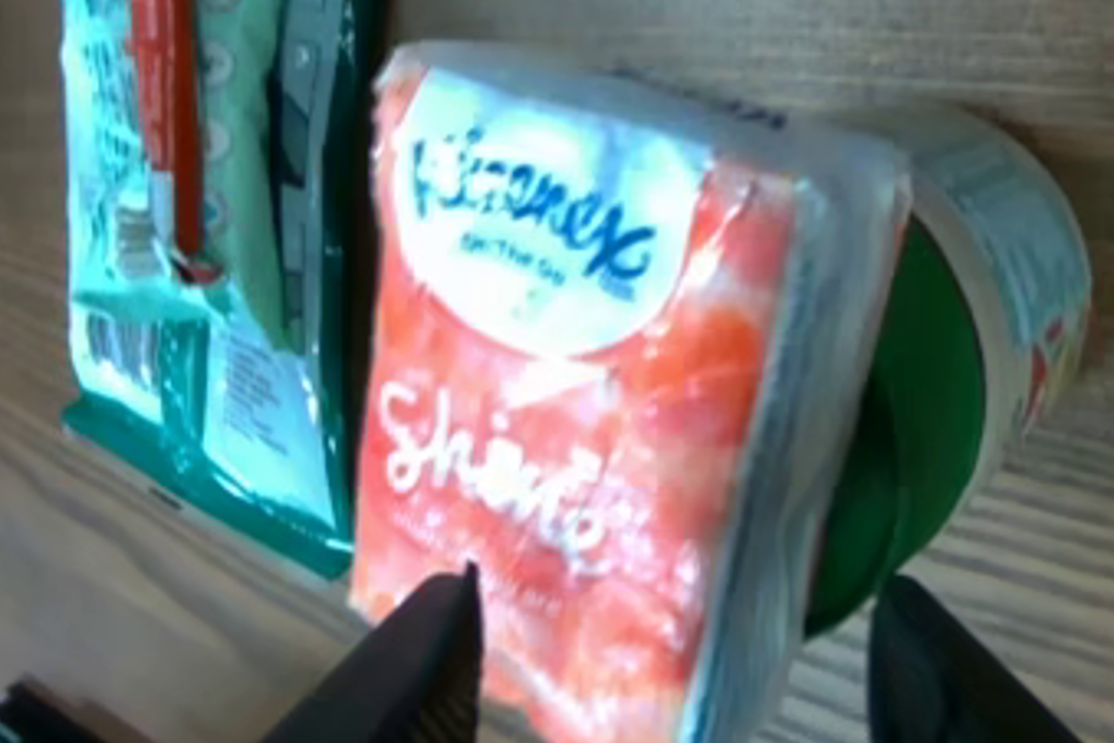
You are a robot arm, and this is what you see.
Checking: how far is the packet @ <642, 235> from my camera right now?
Approx. 9.9 centimeters
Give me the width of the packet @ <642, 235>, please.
Approx. 5.3 centimeters
